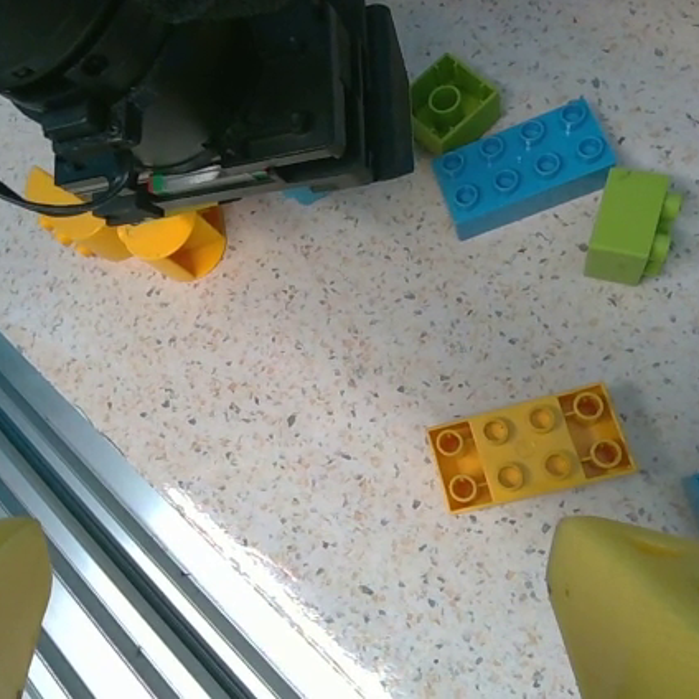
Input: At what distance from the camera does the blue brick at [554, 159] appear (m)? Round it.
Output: 0.24 metres
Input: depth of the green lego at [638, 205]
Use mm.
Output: 220 millimetres
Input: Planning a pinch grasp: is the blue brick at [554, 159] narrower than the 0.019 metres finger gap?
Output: No
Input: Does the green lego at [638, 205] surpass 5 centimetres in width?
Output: No
